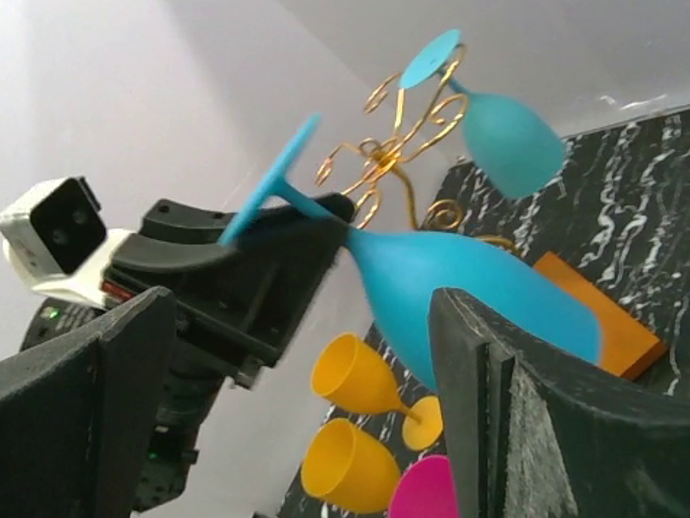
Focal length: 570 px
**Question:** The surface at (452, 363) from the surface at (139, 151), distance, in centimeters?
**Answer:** 80.7 centimeters

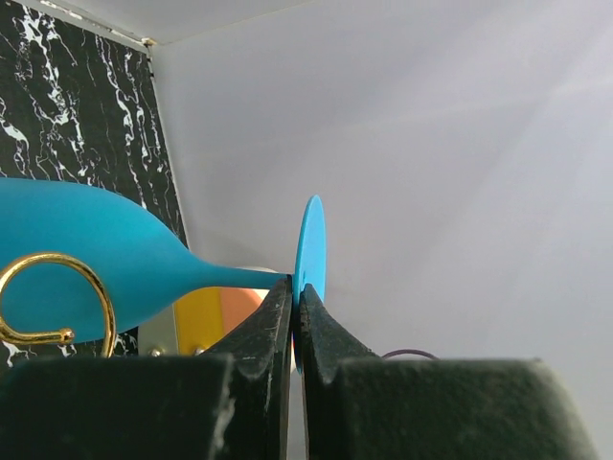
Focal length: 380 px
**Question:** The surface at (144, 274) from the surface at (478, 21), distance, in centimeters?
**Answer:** 69.3 centimeters

